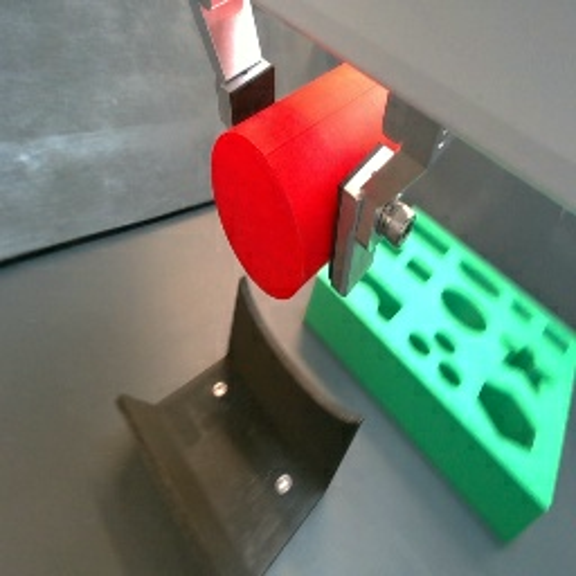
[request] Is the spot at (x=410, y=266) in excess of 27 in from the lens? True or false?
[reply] false
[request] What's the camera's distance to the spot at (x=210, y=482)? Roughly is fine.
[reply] about 10 in
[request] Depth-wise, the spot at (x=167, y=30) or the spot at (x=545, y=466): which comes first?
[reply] the spot at (x=545, y=466)
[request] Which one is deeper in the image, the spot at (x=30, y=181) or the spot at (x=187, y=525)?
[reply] the spot at (x=30, y=181)
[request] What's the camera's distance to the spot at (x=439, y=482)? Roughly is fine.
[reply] about 12 in
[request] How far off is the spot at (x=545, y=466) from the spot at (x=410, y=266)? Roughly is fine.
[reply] about 8 in
